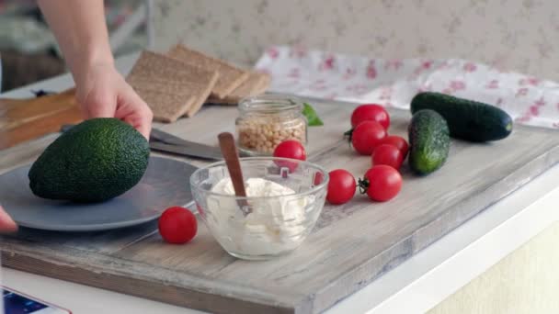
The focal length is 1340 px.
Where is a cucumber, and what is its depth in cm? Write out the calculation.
Position in the image: (466, 117)
Endpoints: (413, 98), (511, 131)
Apparent size = √((511 − 413)² + (131 − 98)²) = 103 px
Actual size ≈ 11.3 cm
Distance from the camera = focal length × actual size / apparent size = 1340 × 11.3 / 103 = 147.0 cm
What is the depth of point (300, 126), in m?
1.457
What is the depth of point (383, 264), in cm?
116.4
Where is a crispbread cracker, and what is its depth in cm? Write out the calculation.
Position in the image: (170, 85)
Endpoints: (130, 72), (207, 96)
Apparent size = √((207 − 130)² + (96 − 72)²) = 81 px
Actual size ≈ 10.1 cm
Distance from the camera = focal length × actual size / apparent size = 1340 × 10.1 / 81 = 167.1 cm
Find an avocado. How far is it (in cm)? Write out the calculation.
Position in the image: (91, 162)
Endpoints: (29, 183), (147, 143)
Apparent size = √((147 − 29)² + (183 − 143)²) = 125 px
Actual size ≈ 11.3 cm
Distance from the camera = focal length × actual size / apparent size = 1340 × 11.3 / 125 = 121.1 cm
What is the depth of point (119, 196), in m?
1.264
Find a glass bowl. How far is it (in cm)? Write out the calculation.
Position in the image: (262, 207)
Endpoints: (199, 210), (325, 199)
Apparent size = √((325 − 199)² + (210 − 199)²) = 126 px
Actual size ≈ 10.6 cm
Distance from the camera = focal length × actual size / apparent size = 1340 × 10.6 / 126 = 112.7 cm
